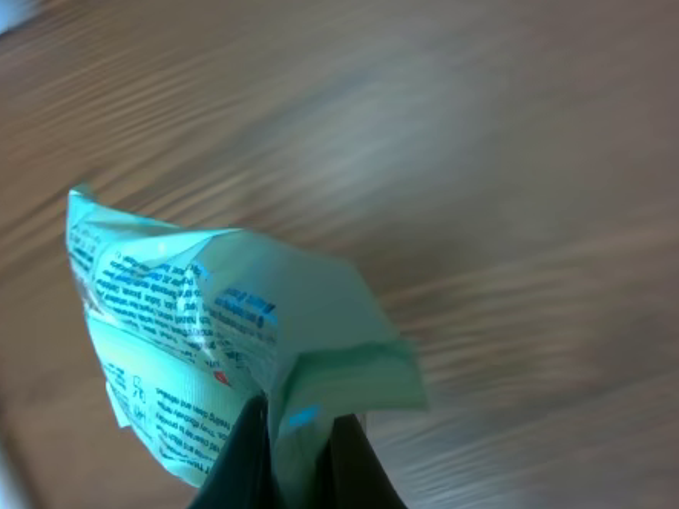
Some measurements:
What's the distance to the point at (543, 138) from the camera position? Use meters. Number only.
0.254
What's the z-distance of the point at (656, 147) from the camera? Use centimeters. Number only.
25.0
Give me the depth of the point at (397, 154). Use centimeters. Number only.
26.0
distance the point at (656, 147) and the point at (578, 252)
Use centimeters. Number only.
6.1
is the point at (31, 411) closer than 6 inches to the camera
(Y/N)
N
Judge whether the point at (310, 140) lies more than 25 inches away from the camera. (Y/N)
N
